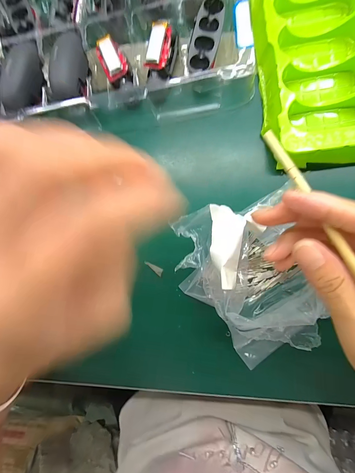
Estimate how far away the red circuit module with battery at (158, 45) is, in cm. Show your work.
Edge pixels: (165, 20), (154, 70)
Real span ≈ 4.4 cm
Span in pixels = √((165 − 154)² + (70 − 20)²) = 51 px
Focal length ≈ 250 px
Depth = focal length × real span ÷ span in pixels = 250 × 4.4 ÷ 51 = 21.6 cm
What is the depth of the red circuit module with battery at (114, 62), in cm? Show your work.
Edge pixels: (102, 37), (121, 78)
Real span ≈ 4.0 cm
Span in pixels = √((121 − 102)² + (78 − 37)²) = 45 px
Depth = focal length × real span ÷ span in pixels = 250 × 4.0 ÷ 45 = 22.2 cm
